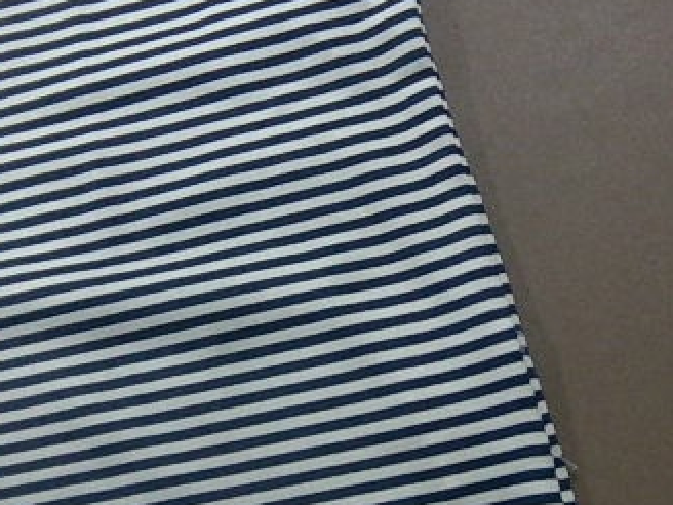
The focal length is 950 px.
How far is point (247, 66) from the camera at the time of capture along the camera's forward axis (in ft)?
1.000

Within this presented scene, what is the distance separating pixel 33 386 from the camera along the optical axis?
0.294 m

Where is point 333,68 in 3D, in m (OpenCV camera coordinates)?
(0.000, -0.056, 0.299)

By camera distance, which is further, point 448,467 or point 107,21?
point 107,21

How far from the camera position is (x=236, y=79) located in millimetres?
305

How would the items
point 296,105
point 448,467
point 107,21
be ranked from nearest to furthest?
point 448,467, point 296,105, point 107,21

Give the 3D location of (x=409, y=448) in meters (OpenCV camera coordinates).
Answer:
(0.020, 0.054, 0.260)

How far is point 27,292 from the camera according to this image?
299 millimetres

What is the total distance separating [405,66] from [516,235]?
0.062 m

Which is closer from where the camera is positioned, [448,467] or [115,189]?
[448,467]

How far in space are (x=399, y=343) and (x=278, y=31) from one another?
0.348 feet

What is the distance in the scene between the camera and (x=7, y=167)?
1.038ft

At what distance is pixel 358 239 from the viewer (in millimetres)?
282

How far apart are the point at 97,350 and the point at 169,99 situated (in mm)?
80

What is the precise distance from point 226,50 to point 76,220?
7.0 centimetres

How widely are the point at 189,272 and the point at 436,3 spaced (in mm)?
111

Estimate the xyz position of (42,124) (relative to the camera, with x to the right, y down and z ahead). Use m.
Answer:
(-0.091, -0.040, 0.317)

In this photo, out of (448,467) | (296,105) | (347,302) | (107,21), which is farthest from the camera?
(107,21)

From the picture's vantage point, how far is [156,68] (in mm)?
311

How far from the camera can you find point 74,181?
0.309 meters

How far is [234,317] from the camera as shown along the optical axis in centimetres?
28.3

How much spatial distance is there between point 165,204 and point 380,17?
87 mm
